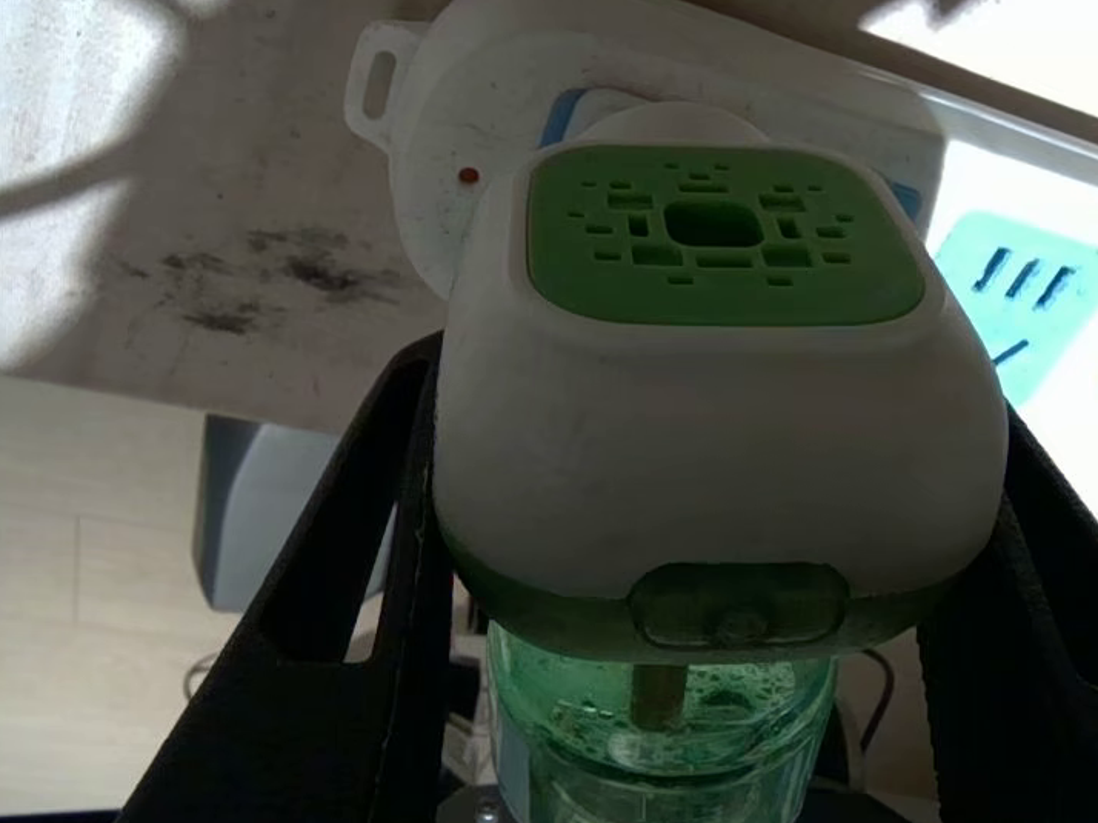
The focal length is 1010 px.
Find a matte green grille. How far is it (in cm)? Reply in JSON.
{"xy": [689, 236], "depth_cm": 10.3}
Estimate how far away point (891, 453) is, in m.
0.087
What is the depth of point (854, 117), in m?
0.166
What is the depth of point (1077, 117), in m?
0.191
